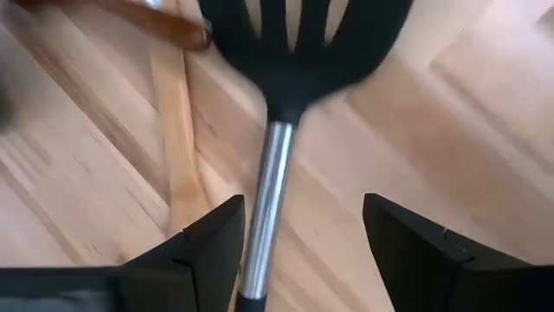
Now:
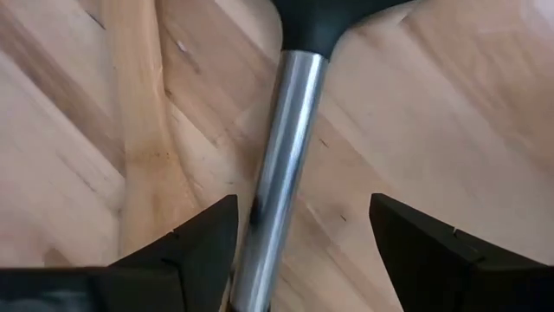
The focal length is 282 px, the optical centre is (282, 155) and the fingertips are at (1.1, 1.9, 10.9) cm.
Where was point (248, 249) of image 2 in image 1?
[251, 254]
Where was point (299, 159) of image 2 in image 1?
[282, 189]
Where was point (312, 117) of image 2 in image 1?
[289, 161]
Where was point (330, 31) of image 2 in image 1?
[296, 108]
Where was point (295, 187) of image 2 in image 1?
[279, 210]
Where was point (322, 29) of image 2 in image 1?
[291, 107]
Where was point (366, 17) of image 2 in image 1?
[319, 98]
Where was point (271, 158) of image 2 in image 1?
[263, 189]
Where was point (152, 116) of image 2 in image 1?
[187, 164]
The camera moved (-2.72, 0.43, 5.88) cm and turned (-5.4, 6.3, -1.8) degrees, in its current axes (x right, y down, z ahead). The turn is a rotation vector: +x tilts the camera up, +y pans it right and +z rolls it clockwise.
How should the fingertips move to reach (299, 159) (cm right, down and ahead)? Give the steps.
Match in image 1: (282, 189)
Lens distortion: small
With the camera's turn undone = (282, 189) rotated by (5.4, -6.3, 1.8) degrees = (250, 162)
Parallax in x = 250 - 299 = -49 px
Pixels from centre = 250 - 282 = -32 px
Depth = (focal length * move right - pixels from centre * move ahead) / parallax = (282 * (-2.72) - (-32) * 5.88) / (-49) = (-767.04 - (-188.16)) / (-49) = -578.88 / (-49) = 11.8 cm
Right of the camera = (x - centre x) * depth / focal length = (299 - 282) * 11.8 / 282 = 0.7 cm
Down from the camera = (y - centre y) * depth / focal length = (159 - 155) * 11.8 / 282 = 0.2 cm
From the fingertips = (right, down, depth) - fingertips = (0.7, 0.2, 11.8) - (1.1, 1.9, 10.9) = (-0.4, -1.7, 0.9) cm
Is that point where the fingertips would close? maybe
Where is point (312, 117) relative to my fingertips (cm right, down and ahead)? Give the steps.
Match in image 1: (289, 161)
Lens distortion: small
With the camera's turn undone = (289, 161) rotated by (5.4, -6.3, 1.8) degrees = (258, 134)
Parallax in x = 258 - 312 = -54 px
Pixels from centre = 258 - 282 = -24 px
Depth = (focal length * move right - pixels from centre * move ahead) / parallax = (282 * (-2.72) - (-24) * 5.88) / (-54) = (-767.04 - (-141.12)) / (-54) = -625.92 / (-54) = 11.6 cm
Right of the camera = (x - centre x) * depth / focal length = (312 - 282) * 11.6 / 282 = 1.2 cm
Down from the camera = (y - centre y) * depth / focal length = (117 - 155) * 11.6 / 282 = -1.6 cm
From the fingertips = (right, down, depth) - fingertips = (1.2, -1.6, 11.6) - (1.1, 1.9, 10.9) = (0.1, -3.5, 0.7) cm
Is that point where the fingertips would close? no
